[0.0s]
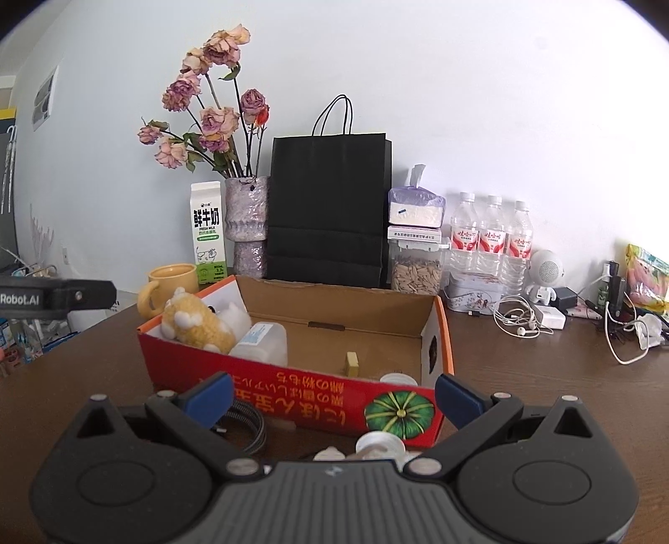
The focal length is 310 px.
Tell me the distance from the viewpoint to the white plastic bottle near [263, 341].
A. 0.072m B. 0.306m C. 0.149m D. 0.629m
B

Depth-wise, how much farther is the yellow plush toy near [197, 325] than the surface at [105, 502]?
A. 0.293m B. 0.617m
A

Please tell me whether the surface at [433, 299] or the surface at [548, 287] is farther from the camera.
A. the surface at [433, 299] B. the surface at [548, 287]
B

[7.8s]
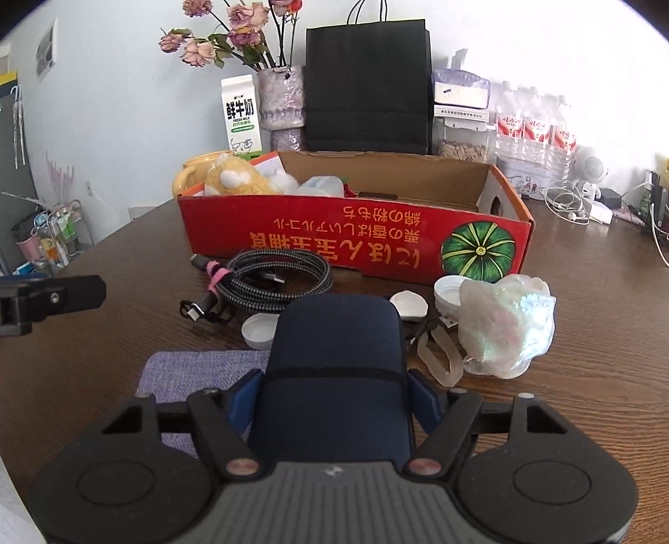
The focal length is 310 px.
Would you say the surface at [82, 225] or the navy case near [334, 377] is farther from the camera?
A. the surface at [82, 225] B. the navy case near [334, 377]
A

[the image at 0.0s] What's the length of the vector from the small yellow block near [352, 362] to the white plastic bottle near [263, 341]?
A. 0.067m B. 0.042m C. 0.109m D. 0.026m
C

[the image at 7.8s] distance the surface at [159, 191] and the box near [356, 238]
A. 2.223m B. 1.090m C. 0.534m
B

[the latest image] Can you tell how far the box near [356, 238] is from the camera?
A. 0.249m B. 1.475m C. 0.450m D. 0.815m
A

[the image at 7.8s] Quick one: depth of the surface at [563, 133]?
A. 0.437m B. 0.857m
A

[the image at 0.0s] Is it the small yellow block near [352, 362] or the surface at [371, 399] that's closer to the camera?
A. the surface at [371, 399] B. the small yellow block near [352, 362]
A

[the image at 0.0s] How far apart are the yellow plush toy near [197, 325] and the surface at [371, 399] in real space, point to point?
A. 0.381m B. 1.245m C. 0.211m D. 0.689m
C

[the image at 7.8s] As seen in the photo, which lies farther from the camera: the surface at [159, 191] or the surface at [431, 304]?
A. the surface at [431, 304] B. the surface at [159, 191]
B

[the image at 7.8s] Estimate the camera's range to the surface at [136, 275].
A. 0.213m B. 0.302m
B

